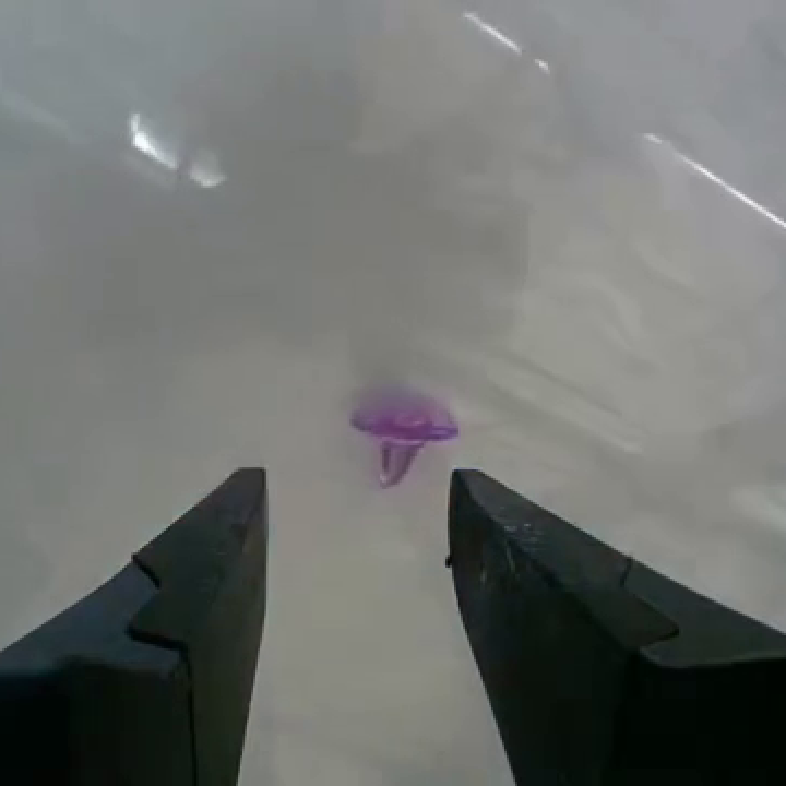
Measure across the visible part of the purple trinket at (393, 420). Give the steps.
Actual span ≈ 1.9 cm
Edges: (369, 389), (418, 451)
Apparent span = sqrt((418 - 369)^2 + (451 - 389)^2) = 79 px
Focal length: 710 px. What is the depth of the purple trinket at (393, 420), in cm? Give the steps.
Depth = focal length * actual span / apparent span = 710 * 1.9 / 79 = 17.1 cm
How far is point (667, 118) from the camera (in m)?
0.147
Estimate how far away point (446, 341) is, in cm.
16.1
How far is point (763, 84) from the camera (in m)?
0.146
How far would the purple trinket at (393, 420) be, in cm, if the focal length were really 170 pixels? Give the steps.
Depth = focal length * actual span / apparent span = 170 * 1.9 / 79 = 4.1 cm
